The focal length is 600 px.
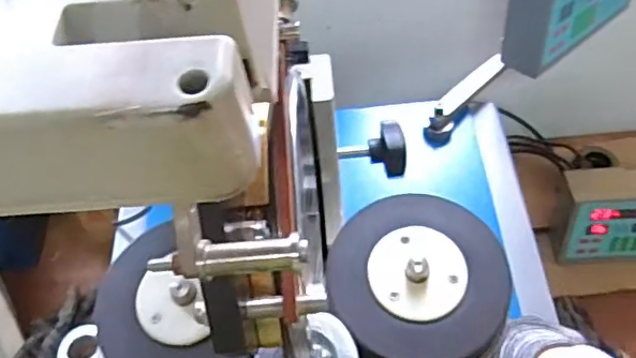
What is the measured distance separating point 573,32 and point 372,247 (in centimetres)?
47.9

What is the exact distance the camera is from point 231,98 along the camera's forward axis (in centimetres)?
11.2

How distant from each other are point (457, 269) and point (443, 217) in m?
0.042

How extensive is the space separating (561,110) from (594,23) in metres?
0.707

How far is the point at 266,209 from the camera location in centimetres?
38.5

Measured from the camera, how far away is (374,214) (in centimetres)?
46.9

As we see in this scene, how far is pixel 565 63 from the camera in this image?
140.0 centimetres

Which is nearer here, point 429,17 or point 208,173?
point 208,173

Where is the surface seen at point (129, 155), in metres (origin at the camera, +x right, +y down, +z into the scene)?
(-0.036, -0.005, 0.116)

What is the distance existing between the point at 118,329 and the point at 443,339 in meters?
0.230

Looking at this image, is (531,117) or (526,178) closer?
(526,178)

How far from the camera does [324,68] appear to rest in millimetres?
592

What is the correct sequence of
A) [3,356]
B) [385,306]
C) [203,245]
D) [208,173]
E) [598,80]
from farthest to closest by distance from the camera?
1. [598,80]
2. [3,356]
3. [385,306]
4. [203,245]
5. [208,173]

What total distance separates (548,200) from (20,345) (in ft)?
2.632

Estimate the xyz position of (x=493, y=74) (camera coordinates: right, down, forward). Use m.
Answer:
(0.231, -0.138, 0.781)

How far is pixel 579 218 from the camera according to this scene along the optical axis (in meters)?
0.849

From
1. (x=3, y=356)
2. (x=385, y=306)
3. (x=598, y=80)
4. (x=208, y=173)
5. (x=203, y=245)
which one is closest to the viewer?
(x=208, y=173)

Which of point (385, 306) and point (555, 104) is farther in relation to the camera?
point (555, 104)

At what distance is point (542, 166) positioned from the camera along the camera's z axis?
0.936 meters

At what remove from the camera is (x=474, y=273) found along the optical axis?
44.4cm

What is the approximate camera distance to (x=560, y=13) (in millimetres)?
700

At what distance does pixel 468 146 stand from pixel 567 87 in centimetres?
78.7

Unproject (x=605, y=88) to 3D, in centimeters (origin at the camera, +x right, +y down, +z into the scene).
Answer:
(67.5, -21.3, 139.4)
